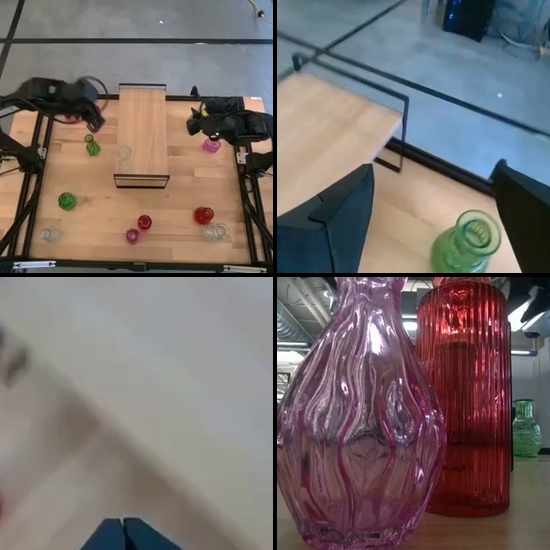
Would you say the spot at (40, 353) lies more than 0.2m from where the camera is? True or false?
True
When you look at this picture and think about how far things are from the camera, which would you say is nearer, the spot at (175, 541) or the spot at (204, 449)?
The spot at (204, 449)
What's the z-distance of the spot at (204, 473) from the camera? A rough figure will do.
0.29m
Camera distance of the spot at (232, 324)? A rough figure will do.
0.33m
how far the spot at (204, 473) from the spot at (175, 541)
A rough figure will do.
0.15m
